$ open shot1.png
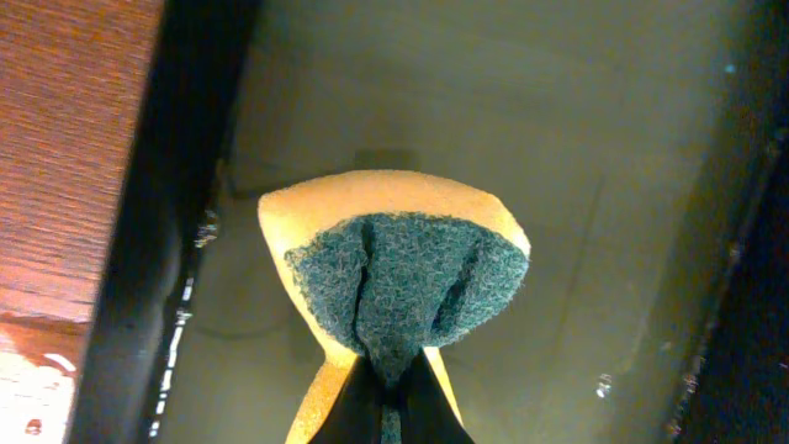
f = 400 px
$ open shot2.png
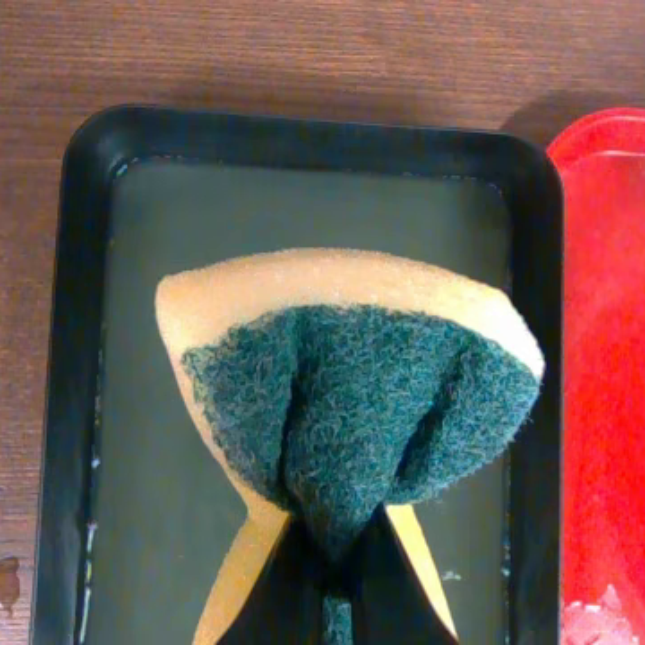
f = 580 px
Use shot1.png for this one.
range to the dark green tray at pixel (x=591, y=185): 0.135 meters.
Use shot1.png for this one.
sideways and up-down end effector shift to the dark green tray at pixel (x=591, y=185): 0.067 meters right and 0.024 meters up.
